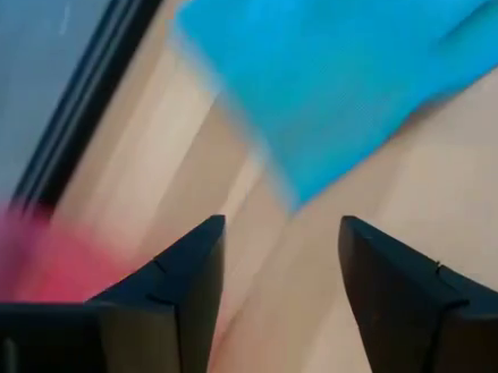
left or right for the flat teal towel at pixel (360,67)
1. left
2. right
2.
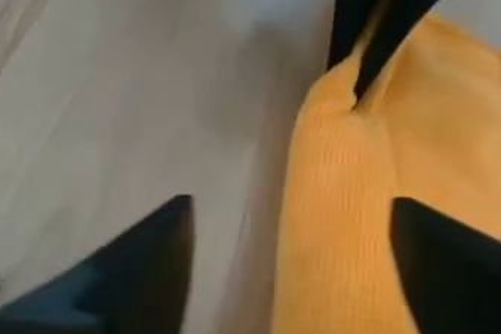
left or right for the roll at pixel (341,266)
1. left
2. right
2.
